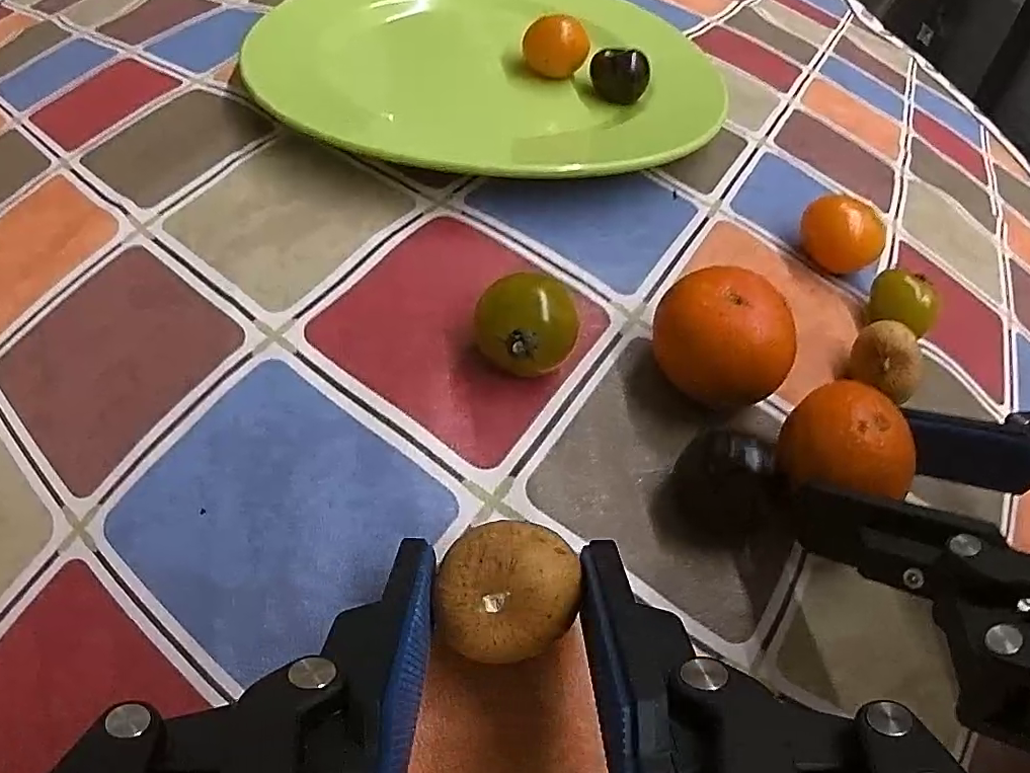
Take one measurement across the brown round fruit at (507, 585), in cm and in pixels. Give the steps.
Real span ≈ 2.6 cm
Edges: (507, 520), (507, 665)
Span in the image = 665 - 520 = 145 px
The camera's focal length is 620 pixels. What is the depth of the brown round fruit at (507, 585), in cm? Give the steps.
Depth = focal length * real span / span in the image = 620 * 2.6 / 145 = 11.1 cm
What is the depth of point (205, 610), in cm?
12.3
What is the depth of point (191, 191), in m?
0.20
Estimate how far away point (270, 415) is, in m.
0.15
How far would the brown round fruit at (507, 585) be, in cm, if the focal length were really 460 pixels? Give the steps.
Depth = focal length * real span / span in the image = 460 * 2.6 / 145 = 8.2 cm
